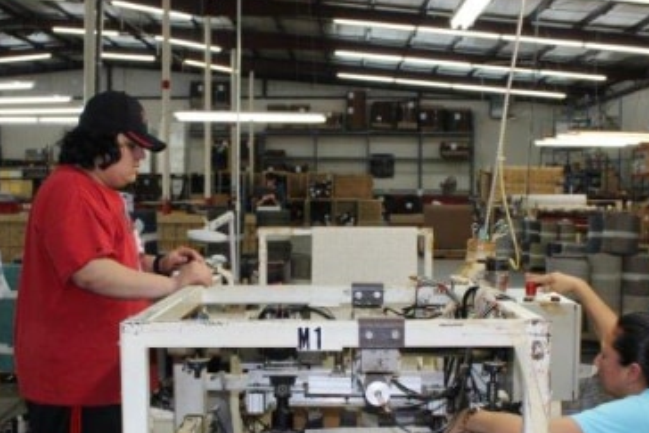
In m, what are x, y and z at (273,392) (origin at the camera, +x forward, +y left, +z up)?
(2.35, 0.12, -0.43)

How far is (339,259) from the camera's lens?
4466 mm

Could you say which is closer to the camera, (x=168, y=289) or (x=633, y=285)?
(x=168, y=289)

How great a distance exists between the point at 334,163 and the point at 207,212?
1135cm

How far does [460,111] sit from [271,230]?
57.9ft

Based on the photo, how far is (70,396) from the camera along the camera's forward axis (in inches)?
94.2

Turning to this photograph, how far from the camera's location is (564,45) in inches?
624

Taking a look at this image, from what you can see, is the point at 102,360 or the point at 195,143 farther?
the point at 195,143

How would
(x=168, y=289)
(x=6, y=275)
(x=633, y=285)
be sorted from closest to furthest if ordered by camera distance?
(x=168, y=289) < (x=6, y=275) < (x=633, y=285)

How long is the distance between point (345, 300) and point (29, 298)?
95 cm

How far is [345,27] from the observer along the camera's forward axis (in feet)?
59.6

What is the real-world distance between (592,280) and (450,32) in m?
8.20

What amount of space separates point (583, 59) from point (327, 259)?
50.3 feet

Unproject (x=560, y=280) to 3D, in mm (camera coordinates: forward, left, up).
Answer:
(2873, -704, -192)

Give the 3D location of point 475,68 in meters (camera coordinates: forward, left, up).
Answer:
(20.02, -3.08, 3.00)

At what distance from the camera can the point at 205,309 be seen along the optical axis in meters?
3.03

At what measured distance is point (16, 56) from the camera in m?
20.8

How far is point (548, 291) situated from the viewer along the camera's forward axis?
2.93m

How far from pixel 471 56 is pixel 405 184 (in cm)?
510

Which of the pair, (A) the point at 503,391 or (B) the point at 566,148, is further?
(B) the point at 566,148

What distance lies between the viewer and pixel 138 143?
254 centimetres

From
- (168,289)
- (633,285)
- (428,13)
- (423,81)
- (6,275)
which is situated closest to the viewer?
(168,289)

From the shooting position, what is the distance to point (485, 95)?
22.7m
